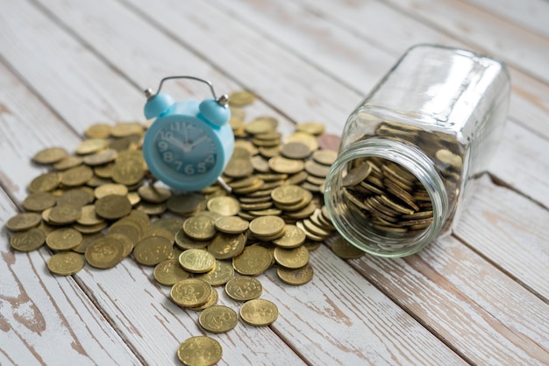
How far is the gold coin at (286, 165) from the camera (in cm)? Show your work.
Edge pixels: (268, 161), (303, 169)
Real span ≈ 2.4 cm
Span in pixels = √((303 - 268)² + (169 - 161)²) = 36 px
Focal length ≈ 940 px
Depth = focal length · real span / span in pixels = 940 · 2.4 / 36 = 62.7 cm
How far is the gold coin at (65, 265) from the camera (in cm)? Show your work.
Edge pixels: (47, 267), (84, 259)
Real span ≈ 2.2 cm
Span in pixels = √((84 - 47)² + (267 - 259)²) = 38 px
Depth = focal length · real span / span in pixels = 940 · 2.2 / 38 = 54.4 cm
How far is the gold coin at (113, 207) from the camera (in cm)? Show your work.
Edge pixels: (94, 207), (131, 207)
Real span ≈ 2.3 cm
Span in pixels = 131 - 94 = 37 px
Depth = focal length · real span / span in pixels = 940 · 2.3 / 37 = 58.4 cm
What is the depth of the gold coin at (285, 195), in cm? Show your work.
Edge pixels: (270, 194), (304, 195)
Real span ≈ 2.1 cm
Span in pixels = √((304 - 270)² + (195 - 194)²) = 34 px
Depth = focal length · real span / span in pixels = 940 · 2.1 / 34 = 58.1 cm
